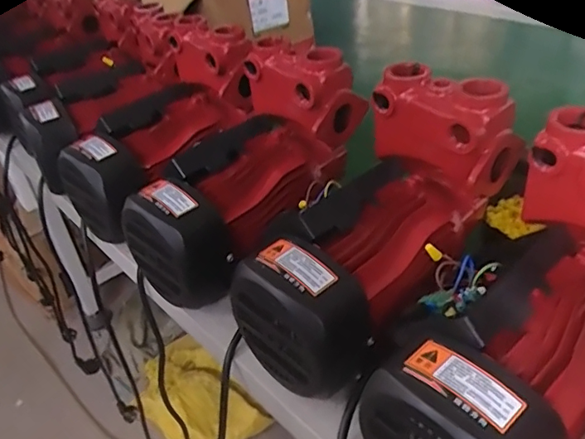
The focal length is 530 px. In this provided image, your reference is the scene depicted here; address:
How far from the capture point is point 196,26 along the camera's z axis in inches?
24.52

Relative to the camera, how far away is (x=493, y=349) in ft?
1.055

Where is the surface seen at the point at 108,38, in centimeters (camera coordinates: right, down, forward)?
(-27.0, -26.7, 78.1)

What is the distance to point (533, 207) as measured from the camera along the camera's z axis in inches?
15.82

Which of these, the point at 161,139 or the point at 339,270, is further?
the point at 161,139

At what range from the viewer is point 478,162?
16.49 inches

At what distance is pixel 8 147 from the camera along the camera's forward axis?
82.9 cm

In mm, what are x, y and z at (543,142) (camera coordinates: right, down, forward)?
(175, -54, 371)

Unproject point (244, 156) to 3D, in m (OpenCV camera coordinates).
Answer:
(-0.050, -0.065, 0.550)

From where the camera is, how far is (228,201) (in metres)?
0.496

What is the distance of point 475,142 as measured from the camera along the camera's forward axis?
1.352ft

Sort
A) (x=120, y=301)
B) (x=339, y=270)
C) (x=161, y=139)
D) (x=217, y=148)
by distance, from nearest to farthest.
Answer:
(x=339, y=270) → (x=217, y=148) → (x=161, y=139) → (x=120, y=301)

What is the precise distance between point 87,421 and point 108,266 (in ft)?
1.339

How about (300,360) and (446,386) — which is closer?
(446,386)

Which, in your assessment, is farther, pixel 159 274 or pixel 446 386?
pixel 159 274

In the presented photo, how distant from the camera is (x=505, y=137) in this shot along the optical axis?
42.5 cm

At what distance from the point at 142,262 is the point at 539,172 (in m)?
0.382

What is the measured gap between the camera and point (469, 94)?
419 mm

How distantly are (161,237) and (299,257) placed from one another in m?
0.147

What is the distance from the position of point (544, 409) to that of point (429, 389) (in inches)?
2.48

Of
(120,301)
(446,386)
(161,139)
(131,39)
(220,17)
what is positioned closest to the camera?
(446,386)

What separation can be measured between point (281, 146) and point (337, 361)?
24.6cm

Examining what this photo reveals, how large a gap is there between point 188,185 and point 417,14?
7.851 ft
